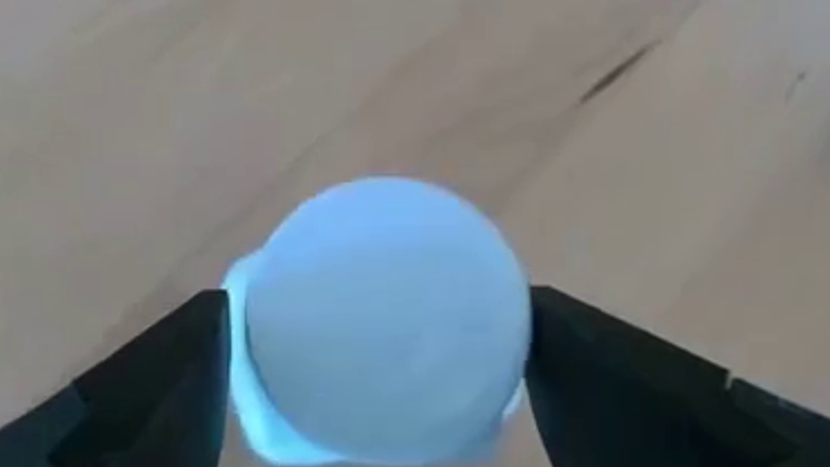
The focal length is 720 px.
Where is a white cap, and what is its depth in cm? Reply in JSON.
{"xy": [383, 321], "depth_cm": 9.2}
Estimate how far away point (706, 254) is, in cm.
18.6
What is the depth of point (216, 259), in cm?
18.2
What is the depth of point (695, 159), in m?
0.19
